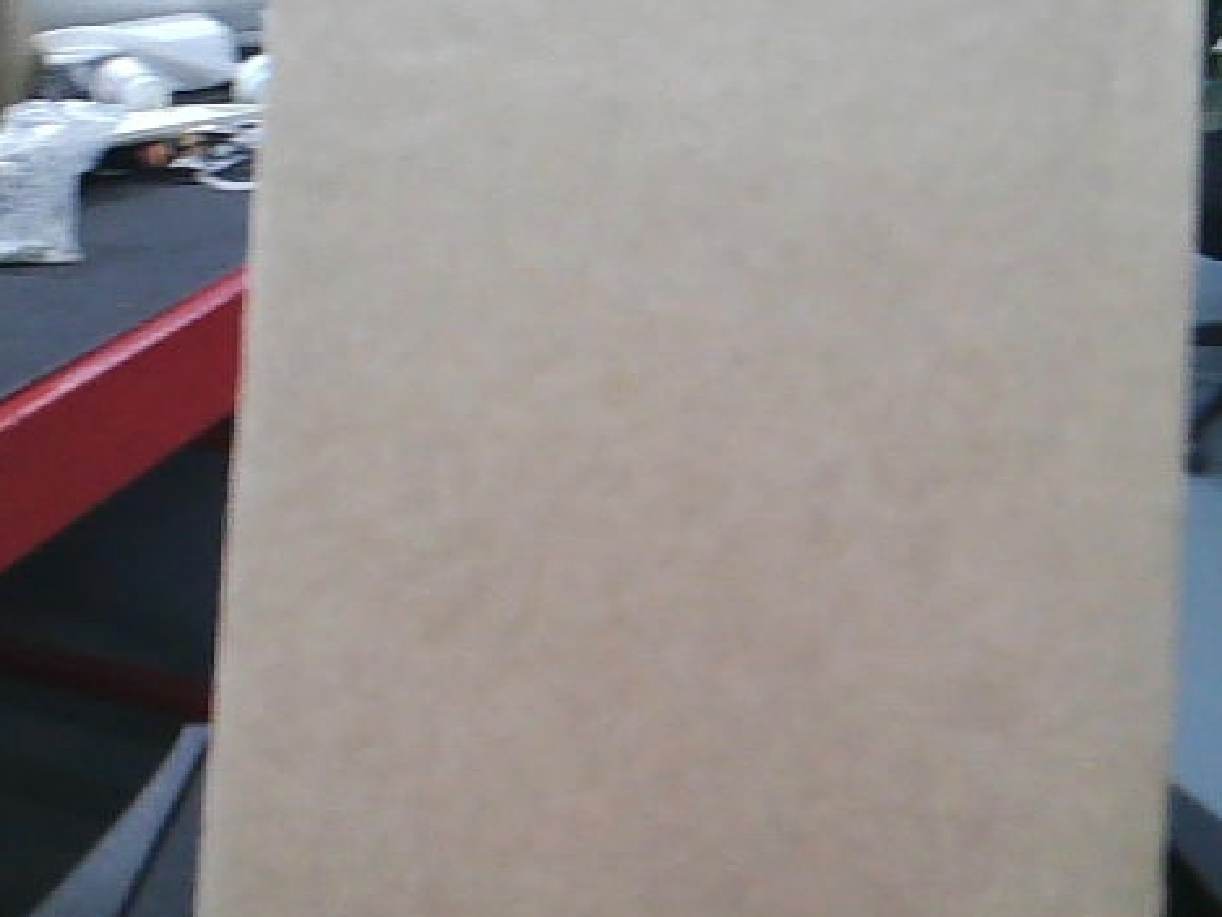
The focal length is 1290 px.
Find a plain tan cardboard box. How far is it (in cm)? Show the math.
Location: (696, 691)
Edge pixels: (234, 479), (1176, 517)
Size in the image = sqrt((1176 - 234)**2 + (517 - 479)**2) = 943 px
Real size ~ 5.3 cm
Depth = focal length * real size / size in the image = 1290 * 5.3 / 943 = 7.3 cm
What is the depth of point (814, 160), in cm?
7.3
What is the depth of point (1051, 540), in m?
0.073
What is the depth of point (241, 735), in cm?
7.4
